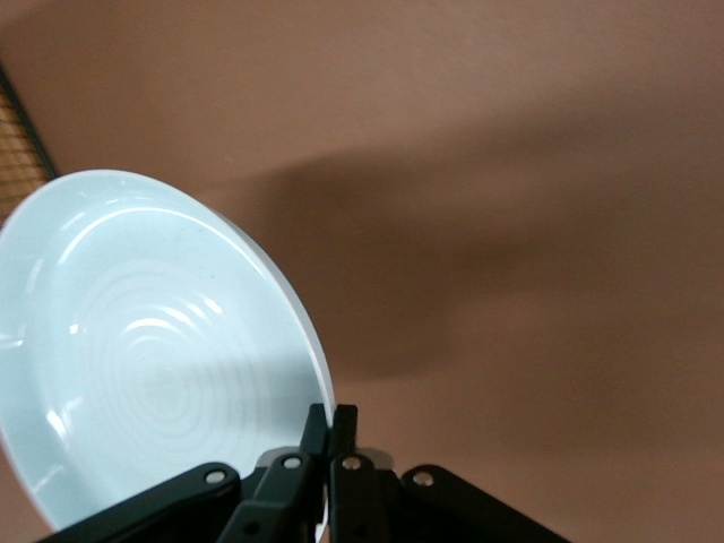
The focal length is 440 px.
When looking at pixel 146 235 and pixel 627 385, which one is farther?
pixel 627 385

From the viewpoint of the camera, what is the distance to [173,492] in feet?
0.344

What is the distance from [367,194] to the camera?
336 mm

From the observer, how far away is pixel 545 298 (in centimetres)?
32.9

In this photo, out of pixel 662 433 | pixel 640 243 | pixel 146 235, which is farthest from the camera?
pixel 662 433

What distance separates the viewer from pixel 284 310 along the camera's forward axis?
6.53 inches

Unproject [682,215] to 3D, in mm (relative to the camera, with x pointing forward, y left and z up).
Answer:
(289, -212, 39)

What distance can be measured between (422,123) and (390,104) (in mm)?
26

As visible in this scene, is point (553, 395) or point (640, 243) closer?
point (640, 243)

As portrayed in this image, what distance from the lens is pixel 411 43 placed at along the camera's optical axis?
11.51 inches

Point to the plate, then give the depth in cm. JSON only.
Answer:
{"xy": [147, 351], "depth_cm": 19.2}

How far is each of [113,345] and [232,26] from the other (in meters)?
0.244

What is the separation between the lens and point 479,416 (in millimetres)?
379

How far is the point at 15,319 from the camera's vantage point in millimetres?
195

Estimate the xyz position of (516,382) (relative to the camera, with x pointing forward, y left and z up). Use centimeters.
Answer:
(36.0, -12.5, -9.0)

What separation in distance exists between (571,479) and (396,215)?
0.910 feet

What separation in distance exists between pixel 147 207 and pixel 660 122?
0.982 ft

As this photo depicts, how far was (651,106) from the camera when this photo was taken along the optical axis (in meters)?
0.273
